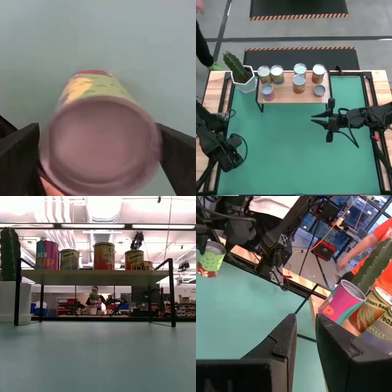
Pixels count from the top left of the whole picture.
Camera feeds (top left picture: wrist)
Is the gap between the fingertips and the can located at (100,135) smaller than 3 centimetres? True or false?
true
